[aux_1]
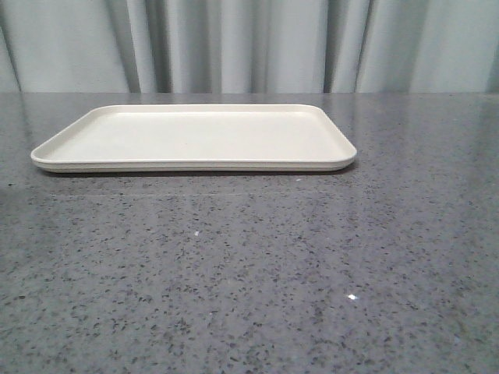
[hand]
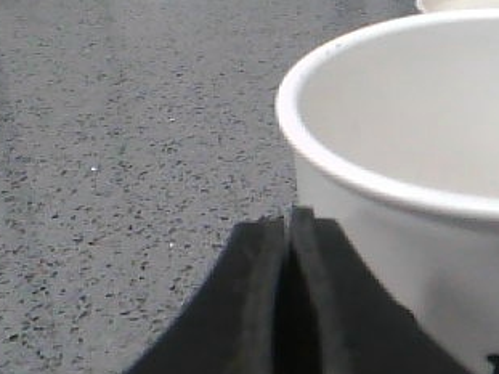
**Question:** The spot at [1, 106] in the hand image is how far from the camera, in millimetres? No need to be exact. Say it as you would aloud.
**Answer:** three hundred ninety-five millimetres

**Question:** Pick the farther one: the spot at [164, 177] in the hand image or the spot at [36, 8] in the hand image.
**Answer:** the spot at [36, 8] in the hand image

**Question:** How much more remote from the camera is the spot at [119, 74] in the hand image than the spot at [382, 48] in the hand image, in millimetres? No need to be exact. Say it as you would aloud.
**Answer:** two hundred twenty-six millimetres

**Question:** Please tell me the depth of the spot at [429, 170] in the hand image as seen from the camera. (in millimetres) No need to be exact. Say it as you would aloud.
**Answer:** two hundred two millimetres

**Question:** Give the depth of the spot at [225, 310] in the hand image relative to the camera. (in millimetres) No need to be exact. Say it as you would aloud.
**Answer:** ninety-one millimetres

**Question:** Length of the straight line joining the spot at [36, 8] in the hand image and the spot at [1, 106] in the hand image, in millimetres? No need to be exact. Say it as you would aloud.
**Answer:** one hundred sixty-three millimetres

